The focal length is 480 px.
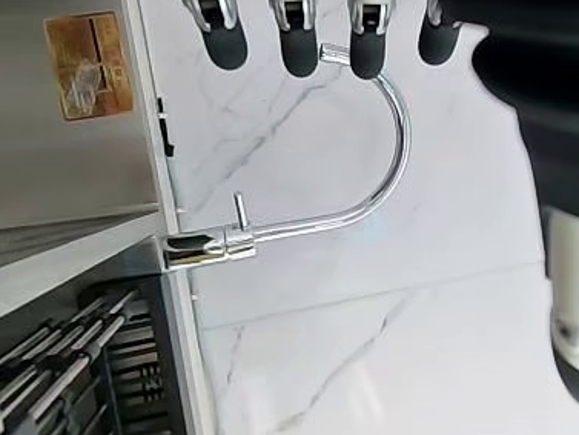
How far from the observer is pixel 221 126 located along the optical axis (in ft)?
2.265

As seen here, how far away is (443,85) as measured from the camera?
27.56 inches

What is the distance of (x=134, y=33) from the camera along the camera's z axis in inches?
23.55

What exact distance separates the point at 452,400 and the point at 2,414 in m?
0.655

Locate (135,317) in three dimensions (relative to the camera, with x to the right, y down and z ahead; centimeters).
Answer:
(-15.4, 10.2, 53.9)

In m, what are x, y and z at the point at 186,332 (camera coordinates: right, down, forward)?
(-0.125, 0.143, 0.646)

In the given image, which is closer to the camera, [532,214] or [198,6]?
[198,6]

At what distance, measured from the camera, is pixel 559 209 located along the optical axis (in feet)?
0.214

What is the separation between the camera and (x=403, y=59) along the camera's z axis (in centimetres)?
69.5

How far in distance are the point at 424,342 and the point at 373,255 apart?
158mm

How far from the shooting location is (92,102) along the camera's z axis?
57.7 cm

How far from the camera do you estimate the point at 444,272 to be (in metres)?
0.723

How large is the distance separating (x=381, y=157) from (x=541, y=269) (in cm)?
32.2

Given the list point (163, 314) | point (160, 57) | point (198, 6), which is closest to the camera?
point (198, 6)

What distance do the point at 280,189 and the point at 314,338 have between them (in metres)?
0.225

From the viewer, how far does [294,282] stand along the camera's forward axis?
0.713 meters

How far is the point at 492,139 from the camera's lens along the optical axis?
70.9cm

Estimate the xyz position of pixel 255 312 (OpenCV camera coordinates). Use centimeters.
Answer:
(-4.5, 13.5, 71.4)

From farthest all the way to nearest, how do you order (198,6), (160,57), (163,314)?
(160,57)
(163,314)
(198,6)

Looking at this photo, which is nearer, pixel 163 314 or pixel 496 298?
pixel 163 314

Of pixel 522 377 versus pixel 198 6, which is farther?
pixel 522 377

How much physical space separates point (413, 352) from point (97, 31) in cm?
60.0

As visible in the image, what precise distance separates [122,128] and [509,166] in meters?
0.549
